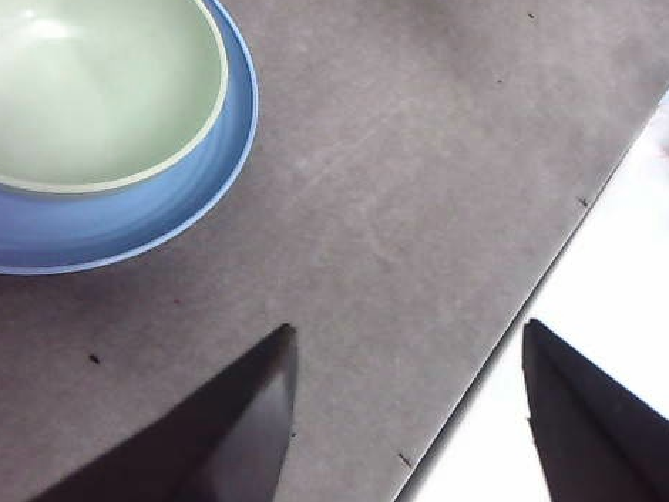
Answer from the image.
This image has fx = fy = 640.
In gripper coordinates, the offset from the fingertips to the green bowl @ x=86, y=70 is 0.15 metres to the left, 0.01 metres up and 0.20 metres forward.
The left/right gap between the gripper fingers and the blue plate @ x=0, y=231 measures 0.16 metres to the left.
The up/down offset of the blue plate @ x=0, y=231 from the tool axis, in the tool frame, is 0.03 metres down.
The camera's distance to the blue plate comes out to 0.25 metres.
